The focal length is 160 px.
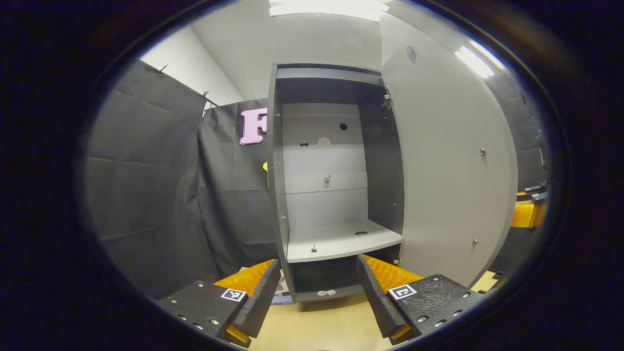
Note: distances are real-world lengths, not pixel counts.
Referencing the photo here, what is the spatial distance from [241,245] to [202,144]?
879 mm

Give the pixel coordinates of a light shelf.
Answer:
(341, 242)

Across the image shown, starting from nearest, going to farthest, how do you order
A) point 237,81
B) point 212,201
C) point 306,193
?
point 306,193 < point 212,201 < point 237,81

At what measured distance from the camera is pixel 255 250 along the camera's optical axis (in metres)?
0.921

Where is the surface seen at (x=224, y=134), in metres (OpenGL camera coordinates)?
(-0.659, 0.371, -1.012)

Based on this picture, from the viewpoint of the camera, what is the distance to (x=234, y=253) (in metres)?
0.898

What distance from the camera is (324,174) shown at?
2.316ft

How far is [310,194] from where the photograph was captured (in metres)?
0.695

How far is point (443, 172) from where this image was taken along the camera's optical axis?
0.254 metres

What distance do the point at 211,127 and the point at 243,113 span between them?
0.289 metres

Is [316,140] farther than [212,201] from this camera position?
No

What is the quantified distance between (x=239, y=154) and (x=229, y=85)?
1.770 meters

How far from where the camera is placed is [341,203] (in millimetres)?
710

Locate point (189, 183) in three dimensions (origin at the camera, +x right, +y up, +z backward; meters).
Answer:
(-0.834, -0.044, -0.829)

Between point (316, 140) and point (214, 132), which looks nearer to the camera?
point (316, 140)

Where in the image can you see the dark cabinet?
(278,195)

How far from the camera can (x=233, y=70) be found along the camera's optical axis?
5.329 feet

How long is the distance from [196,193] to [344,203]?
97.1 cm

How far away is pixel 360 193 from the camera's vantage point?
721mm

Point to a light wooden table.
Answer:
(317, 321)
